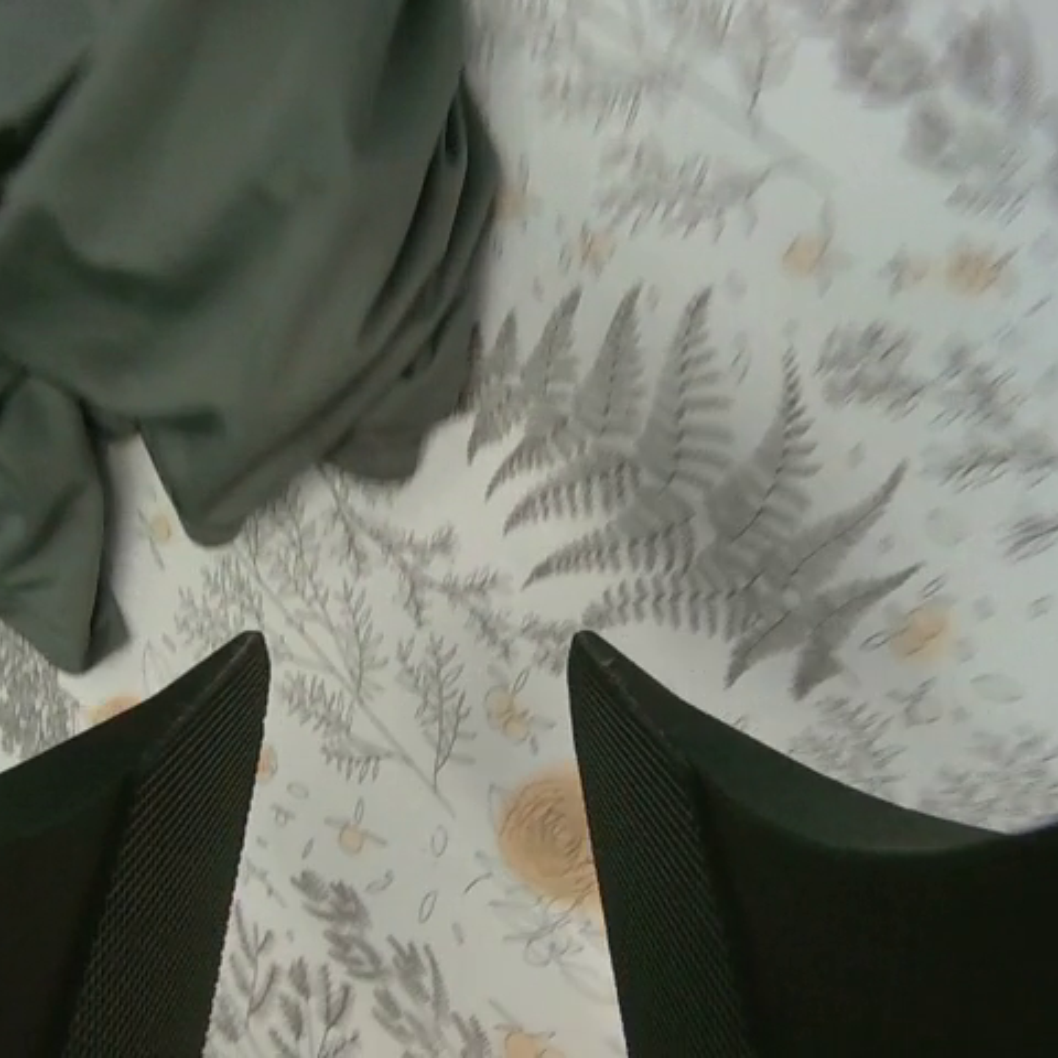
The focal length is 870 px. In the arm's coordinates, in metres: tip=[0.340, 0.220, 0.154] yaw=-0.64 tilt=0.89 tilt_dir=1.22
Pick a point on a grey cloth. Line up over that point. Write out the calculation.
Grey cloth: pixel (186, 221)
Spot straight below the gripper: (560, 588)
Gap right in the image ≈ -0.087 m
Gap up in the image ≈ 0.101 m
Image right, in the arm's axes = (cos(yaw), sin(yaw)) = (cos(-0.64), sin(-0.64)) = (0.802, -0.597)
Image up, in the arm's axes = (-sin(yaw), cos(yaw)) = (0.597, 0.802)
Move = gap right × image right + gap up × image up = -0.087 × (0.802, -0.597) + 0.101 × (0.597, 0.802) = (-0.009, 0.133) m
New position = tip + move = (0.340, 0.220) + (-0.009, 0.133) = (0.331, 0.353) m
Distance to move = √((-0.009)² + 0.133²) = 0.133 m
Lined up already (within 0.02 m)? 0.133 ≥ 0.02, so no
